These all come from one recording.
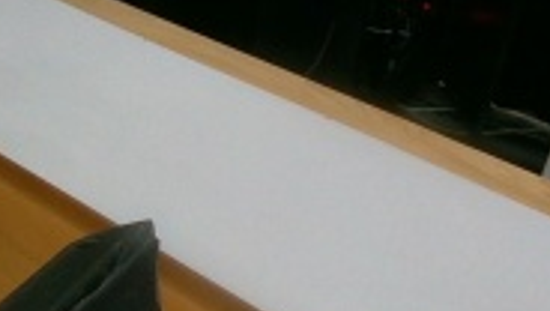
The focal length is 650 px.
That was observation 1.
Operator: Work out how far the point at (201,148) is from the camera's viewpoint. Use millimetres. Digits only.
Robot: 444
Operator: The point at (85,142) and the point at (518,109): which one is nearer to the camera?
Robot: point at (85,142)
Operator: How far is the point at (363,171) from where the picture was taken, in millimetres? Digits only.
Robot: 446
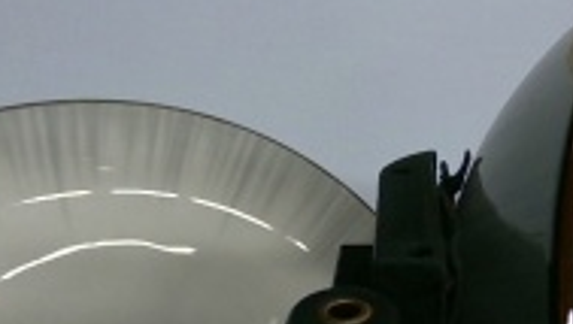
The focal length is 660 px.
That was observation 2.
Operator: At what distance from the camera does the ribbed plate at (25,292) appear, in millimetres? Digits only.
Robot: 197
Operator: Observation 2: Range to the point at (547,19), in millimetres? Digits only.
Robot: 376
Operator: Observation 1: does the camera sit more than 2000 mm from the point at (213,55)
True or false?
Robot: false
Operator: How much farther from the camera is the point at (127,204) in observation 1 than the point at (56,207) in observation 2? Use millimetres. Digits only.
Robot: 166
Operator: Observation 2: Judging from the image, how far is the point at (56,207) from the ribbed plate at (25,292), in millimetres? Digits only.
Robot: 26
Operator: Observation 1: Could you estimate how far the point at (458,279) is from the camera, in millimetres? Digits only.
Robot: 348
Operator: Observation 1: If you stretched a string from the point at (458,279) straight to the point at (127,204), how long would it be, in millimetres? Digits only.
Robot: 190
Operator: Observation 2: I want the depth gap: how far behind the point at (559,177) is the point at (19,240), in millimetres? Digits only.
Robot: 127
